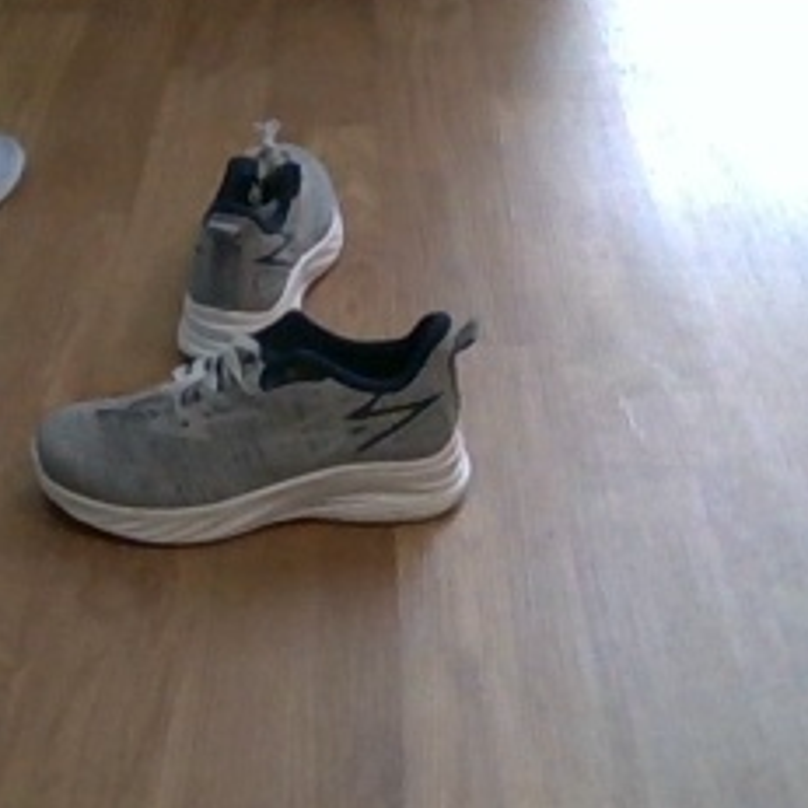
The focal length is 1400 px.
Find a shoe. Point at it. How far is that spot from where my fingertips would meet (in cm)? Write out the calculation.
Where the fingertips would meet: pixel (327, 641), depth ≈ 10.0 cm
Shoe: pixel (306, 424), depth ≈ 81.9 cm
Forward = object depth − fingertip depth = 81.9 − 10.0 = 71.9 cm
Right of the fingertips ≈ 4.4 cm
Down from the fingertips ≈ 3.4 cm
Straight-line distance = √(forward² + right² + down²) = √(71.9² + 4.4² + 3.4²) = 72.1 cm
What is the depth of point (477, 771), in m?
0.68
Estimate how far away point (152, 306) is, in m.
1.04
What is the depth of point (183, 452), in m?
0.82
